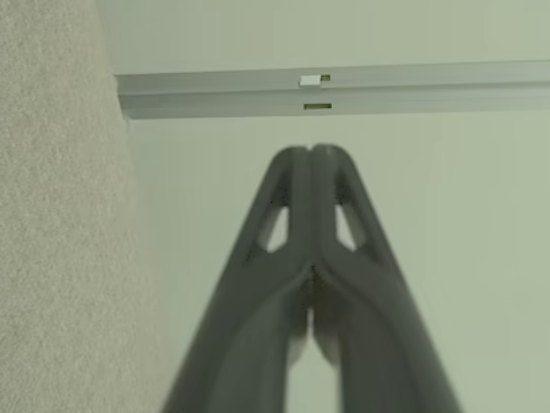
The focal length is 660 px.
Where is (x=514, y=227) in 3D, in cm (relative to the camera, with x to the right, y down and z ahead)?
(28.1, 2.4, 77.6)

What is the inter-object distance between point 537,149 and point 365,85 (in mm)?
205

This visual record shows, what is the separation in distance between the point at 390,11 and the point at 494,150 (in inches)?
8.19

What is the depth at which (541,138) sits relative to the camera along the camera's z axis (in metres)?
0.695

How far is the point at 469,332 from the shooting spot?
894 mm

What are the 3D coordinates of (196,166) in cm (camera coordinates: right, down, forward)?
(-9.3, -4.8, 78.4)

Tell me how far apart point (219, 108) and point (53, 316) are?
43.6 centimetres

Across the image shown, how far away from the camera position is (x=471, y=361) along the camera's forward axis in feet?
3.048

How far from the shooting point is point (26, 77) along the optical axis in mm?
298

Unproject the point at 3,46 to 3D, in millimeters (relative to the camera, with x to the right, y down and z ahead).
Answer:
(-116, -68, 277)

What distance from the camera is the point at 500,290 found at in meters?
0.842

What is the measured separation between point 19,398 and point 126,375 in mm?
149

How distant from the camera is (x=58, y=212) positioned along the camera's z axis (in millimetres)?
332

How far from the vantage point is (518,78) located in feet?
2.084

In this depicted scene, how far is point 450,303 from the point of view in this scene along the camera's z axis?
86.4 cm

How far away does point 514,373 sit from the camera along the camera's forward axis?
3.064ft

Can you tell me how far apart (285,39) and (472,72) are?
0.188 meters
